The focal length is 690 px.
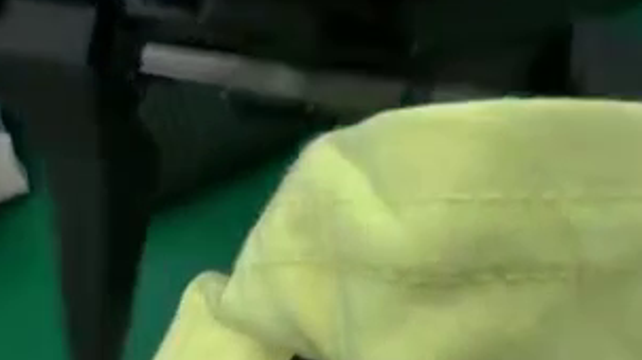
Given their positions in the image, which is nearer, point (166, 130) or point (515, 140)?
point (515, 140)

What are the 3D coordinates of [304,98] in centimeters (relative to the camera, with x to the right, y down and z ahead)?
(-0.4, -1.7, 15.0)

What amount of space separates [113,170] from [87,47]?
2.5 centimetres

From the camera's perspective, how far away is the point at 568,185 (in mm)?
79

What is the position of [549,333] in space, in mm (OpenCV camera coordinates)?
(26, 18, 80)

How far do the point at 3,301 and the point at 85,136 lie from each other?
16.5 centimetres

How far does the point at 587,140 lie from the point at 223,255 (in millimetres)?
188

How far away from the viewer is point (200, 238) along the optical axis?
26.2 cm

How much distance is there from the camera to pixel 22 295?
0.879 feet

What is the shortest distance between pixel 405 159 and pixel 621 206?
2.5cm

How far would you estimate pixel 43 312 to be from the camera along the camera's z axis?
0.845 ft

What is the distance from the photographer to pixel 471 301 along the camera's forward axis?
0.078 meters

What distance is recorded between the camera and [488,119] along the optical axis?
0.078 metres

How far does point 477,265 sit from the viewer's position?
0.255 feet

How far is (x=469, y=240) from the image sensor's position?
7.8 centimetres

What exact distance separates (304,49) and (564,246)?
0.081 m

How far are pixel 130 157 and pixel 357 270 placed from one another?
81mm

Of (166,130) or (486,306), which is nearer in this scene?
(486,306)

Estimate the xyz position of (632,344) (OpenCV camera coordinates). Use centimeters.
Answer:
(3.7, 2.0, 8.4)

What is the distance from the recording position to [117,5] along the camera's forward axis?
14.3 cm
